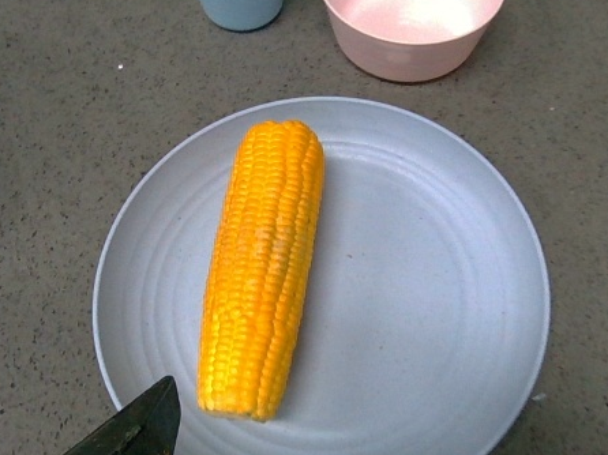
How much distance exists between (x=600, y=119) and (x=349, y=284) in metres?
0.204

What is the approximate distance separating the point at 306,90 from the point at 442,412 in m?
0.223

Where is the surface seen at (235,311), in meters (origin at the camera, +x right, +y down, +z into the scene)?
(-0.030, 0.037, 0.236)

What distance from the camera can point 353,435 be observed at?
247 millimetres

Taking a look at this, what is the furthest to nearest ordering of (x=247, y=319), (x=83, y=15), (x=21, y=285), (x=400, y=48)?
(x=83, y=15) → (x=400, y=48) → (x=21, y=285) → (x=247, y=319)

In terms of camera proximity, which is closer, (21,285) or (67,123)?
(21,285)

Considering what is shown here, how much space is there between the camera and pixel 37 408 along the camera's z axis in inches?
10.65

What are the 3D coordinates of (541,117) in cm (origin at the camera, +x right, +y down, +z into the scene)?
(15.4, -7.1, 34.5)

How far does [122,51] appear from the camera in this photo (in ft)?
1.300

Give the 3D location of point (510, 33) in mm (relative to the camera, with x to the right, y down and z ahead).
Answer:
(148, -139, 388)

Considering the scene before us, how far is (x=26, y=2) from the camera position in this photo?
1.407ft

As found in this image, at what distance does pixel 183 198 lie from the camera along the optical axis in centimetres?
30.6

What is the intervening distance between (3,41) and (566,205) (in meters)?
0.397

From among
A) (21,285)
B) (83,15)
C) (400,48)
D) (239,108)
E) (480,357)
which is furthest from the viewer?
(83,15)

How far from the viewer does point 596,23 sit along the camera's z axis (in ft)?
1.276

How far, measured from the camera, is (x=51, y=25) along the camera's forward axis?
1.362 ft

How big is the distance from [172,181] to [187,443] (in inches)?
5.45

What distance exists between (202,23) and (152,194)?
168 mm

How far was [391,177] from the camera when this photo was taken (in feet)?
1.035

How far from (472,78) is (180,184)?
0.205 m

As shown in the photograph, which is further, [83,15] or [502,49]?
[83,15]

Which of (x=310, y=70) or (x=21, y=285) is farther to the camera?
(x=310, y=70)

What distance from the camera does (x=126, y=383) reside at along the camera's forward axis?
0.251 meters
